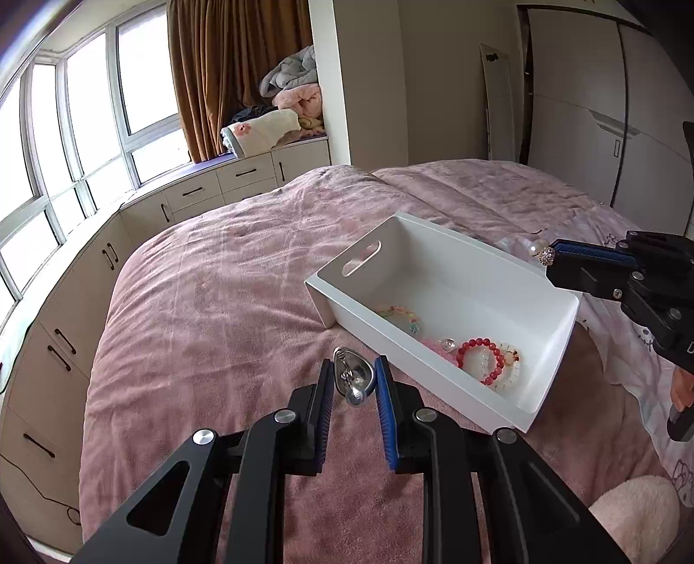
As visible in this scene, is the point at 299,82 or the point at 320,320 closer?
the point at 320,320

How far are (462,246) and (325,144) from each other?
1.530 metres

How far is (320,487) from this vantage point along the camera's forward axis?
0.742ft

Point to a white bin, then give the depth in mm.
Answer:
(477,282), 338 mm

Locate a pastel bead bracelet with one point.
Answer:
[397, 315]

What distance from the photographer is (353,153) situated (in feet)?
4.268

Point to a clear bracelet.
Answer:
(510,375)

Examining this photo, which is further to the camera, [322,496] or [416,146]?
[416,146]

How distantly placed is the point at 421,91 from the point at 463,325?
1637mm

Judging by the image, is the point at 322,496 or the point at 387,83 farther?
the point at 387,83

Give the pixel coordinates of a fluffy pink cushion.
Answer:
(638, 516)

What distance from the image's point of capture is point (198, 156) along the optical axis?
156.9 centimetres

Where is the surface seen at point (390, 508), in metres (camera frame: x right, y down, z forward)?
(0.041, 0.210, 0.204)

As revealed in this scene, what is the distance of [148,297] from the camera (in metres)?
0.454

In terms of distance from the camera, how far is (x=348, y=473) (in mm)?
237

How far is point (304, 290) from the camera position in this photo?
43.5cm

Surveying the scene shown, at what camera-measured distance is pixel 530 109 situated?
1.525m

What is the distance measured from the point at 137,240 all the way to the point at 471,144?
245.8cm

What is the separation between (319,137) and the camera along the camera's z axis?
1.465 meters

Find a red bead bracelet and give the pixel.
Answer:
[479, 360]

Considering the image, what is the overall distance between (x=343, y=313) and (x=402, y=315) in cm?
9.4

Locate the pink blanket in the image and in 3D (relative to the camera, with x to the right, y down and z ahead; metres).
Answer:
(226, 295), at (-0.222, -0.007, 0.441)

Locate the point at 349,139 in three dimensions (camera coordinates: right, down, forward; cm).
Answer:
(-0.4, -85.3, 124.3)
